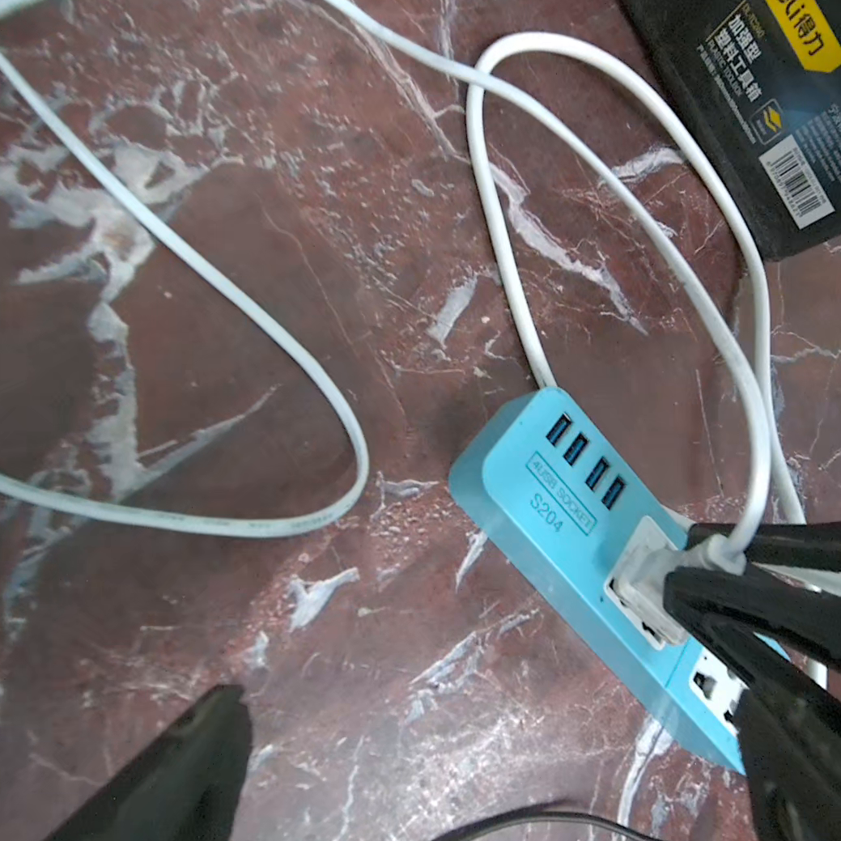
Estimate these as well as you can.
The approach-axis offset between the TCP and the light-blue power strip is 9.6 cm.
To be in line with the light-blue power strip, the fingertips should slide 1.8 cm to the right.
